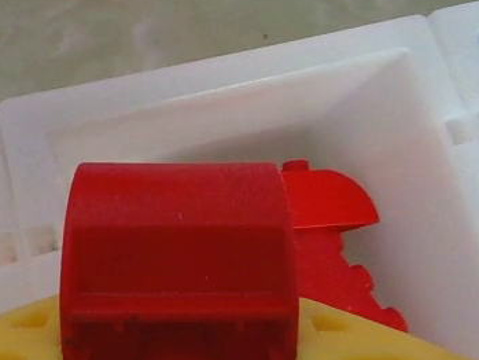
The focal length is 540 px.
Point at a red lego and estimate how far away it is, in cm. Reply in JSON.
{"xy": [180, 290], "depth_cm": 7.0}
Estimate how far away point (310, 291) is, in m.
0.16
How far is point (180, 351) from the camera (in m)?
0.07
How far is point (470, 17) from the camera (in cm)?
15.4
